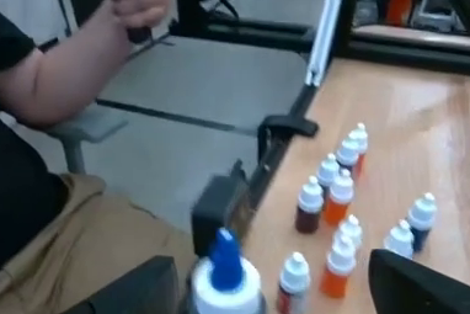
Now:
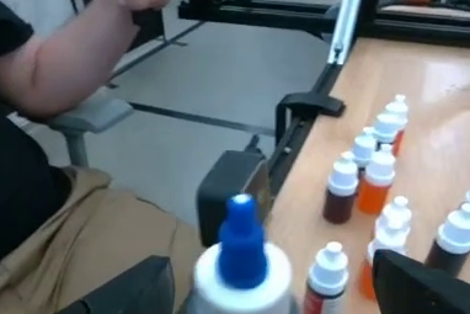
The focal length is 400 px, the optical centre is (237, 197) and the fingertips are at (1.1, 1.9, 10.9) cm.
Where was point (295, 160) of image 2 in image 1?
[273, 178]
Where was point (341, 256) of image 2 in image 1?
[304, 264]
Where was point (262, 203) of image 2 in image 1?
[244, 219]
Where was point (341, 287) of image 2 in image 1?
[304, 288]
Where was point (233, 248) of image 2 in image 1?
[221, 266]
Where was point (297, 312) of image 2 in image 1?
[266, 308]
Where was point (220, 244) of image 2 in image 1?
[213, 263]
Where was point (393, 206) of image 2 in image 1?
[347, 223]
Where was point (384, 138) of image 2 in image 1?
[347, 161]
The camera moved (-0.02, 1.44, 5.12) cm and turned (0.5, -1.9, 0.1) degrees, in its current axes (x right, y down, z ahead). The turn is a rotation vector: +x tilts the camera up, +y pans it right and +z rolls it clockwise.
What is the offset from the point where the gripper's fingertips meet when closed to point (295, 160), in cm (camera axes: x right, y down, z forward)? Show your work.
Match in image 1: (273, 178)
Lens distortion: small
Corrected for the turn = (273, 178) rotated by (-0.5, 1.9, -0.1) degrees = (286, 181)
Parallax in y = 181 - 160 = 21 px
Pixels from centre = 181 - 197 = -16 px
Depth = (focal length · move down - pixels from centre · move ahead) / parallax = (400 · 1.44 - (-16) · 5.12) / 21 = (576 - (-81.92)) / 21 = 657.92 / 21 = 31.3 cm
Right of the camera = (x - centre x) · depth / focal length = (295 - 237) · 31.3 / 400 = 4.5 cm
Down from the camera = (y - centre y) · depth / focal length = (160 - 197) · 31.3 / 400 = -2.9 cm
Offset = (right, down, depth) - fingertips = (4.5, -2.9, 31.3) - (1.1, 1.9, 10.9) = (3.4, -4.8, 20.4) cm
Between the fingers? no
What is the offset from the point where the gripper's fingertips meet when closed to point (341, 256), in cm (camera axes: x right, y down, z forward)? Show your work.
Match in image 1: (304, 264)
Lens distortion: small
Corrected for the turn = (304, 264) rotated by (-0.5, 1.9, -0.1) degrees = (318, 268)
Parallax in x = 318 - 341 = -23 px
Pixels from centre = 318 - 237 = 81 px
Depth = (focal length · move right - pixels from centre · move ahead) / parallax = (400 · (-0.02) - 81 · 5.12) / (-23) = (-8 - 414.72) / (-23) = -422.72 / (-23) = 18.4 cm
Right of the camera = (x - centre x) · depth / focal length = (341 - 237) · 18.4 / 400 = 4.8 cm
Down from the camera = (y - centre y) · depth / focal length = (256 - 197) · 18.4 / 400 = 2.7 cm
Offset = (right, down, depth) - fingertips = (4.8, 2.7, 18.4) - (1.1, 1.9, 10.9) = (3.7, 0.8, 7.5) cm
Between the fingers? no
